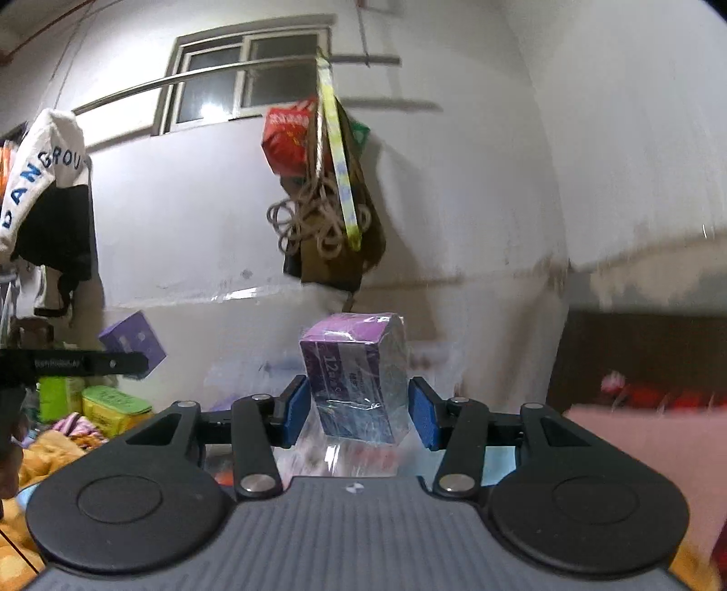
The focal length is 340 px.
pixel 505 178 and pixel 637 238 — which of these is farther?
pixel 505 178

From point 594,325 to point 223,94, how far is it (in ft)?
5.539

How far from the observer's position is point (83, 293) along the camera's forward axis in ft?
3.385

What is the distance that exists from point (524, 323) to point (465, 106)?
88.4cm

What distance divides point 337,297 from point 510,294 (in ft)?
2.038

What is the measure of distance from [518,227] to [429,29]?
1005 mm

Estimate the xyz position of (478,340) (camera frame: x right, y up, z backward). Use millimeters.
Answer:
(413, -131, -1136)

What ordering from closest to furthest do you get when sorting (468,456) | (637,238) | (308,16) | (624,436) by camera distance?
(468,456)
(624,436)
(637,238)
(308,16)

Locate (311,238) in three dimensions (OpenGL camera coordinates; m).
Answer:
(-0.131, 0.170, -0.876)

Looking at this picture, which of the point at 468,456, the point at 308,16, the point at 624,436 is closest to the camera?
the point at 468,456

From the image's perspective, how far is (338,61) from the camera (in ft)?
3.145

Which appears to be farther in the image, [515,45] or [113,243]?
[515,45]

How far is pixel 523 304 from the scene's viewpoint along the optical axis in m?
1.146

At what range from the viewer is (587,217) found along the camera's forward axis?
99.7 cm

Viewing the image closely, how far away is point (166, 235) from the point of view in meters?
1.070

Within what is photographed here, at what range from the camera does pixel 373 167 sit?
1125mm

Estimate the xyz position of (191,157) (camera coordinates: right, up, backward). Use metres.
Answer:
(-0.639, 0.554, -1.082)

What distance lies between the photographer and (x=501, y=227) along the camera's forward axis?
1146mm

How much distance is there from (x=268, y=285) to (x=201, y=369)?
38.5cm

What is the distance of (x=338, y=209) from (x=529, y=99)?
1.080m

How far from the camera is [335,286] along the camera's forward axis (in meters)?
0.981

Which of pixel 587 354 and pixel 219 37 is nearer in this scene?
pixel 587 354

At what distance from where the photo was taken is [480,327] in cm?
113.7
